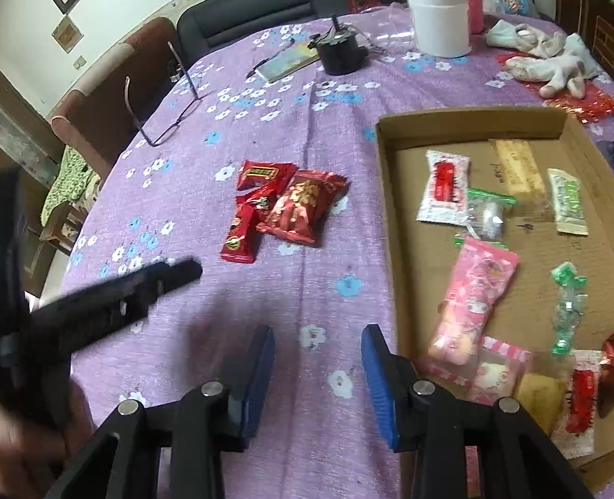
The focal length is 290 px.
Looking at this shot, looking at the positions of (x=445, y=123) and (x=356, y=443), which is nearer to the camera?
(x=356, y=443)

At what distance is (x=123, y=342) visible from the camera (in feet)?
0.860

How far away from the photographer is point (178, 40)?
1.263 m

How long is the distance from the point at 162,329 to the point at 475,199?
0.299 m

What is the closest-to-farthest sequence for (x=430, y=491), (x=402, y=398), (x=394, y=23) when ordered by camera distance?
(x=430, y=491) < (x=402, y=398) < (x=394, y=23)

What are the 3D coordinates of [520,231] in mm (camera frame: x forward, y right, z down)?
(176, 163, -15)

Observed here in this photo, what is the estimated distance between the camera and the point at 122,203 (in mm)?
390

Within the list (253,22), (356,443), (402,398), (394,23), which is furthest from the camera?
(253,22)

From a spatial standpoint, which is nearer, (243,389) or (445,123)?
(243,389)

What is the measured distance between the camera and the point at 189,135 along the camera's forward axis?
40.4cm

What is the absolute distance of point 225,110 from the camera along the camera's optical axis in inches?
16.09

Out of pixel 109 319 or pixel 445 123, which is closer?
pixel 109 319

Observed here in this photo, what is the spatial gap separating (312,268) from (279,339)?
0.062m

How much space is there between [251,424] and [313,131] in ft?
0.966

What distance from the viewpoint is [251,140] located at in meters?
0.336

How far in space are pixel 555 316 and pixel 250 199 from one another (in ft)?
0.872

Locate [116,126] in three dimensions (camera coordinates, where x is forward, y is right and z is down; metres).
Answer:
(1.125, -0.965, -0.624)

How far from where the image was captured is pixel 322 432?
16.6 cm

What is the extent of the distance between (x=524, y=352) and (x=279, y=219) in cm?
21.1

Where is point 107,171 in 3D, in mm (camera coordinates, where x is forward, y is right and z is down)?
(1207, -1046, -410)

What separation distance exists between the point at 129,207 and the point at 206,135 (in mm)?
160

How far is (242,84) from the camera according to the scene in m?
0.440

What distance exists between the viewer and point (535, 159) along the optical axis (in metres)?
0.186
